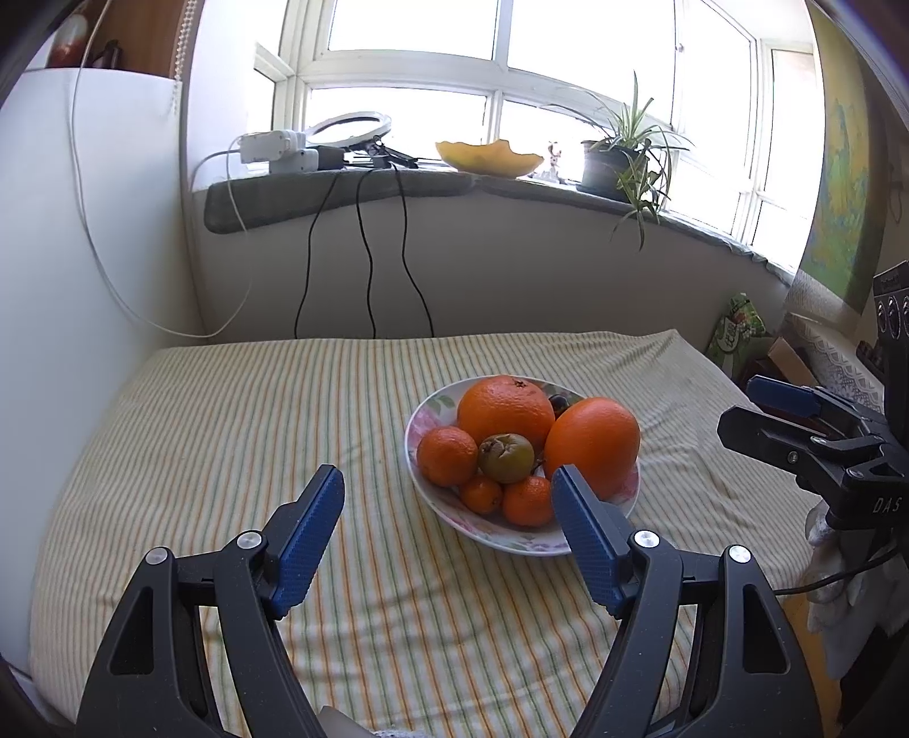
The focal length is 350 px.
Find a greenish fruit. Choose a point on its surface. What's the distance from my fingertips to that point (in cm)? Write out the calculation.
Where the fingertips would meet: at (446, 468), depth ≈ 13.1 cm
Greenish fruit: at (506, 457), depth ≈ 20.1 cm
Forward = object depth - fingertip depth = 20.1 - 13.1 = 7.0 cm
Right of the fingertips ≈ 3.5 cm
Down from the fingertips ≈ 1.3 cm
Straight-line distance = √(forward² + right² + down²) = √(7.0² + 3.5² + 1.3²) = 7.9 cm
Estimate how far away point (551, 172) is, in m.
1.05
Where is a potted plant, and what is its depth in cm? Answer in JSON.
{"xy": [620, 154], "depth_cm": 45.0}
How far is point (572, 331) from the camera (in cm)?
65.4
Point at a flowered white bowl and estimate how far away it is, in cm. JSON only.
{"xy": [515, 538], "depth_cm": 18.9}
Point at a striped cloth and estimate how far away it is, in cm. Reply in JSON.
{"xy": [256, 409], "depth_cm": 29.3}
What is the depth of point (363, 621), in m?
0.16
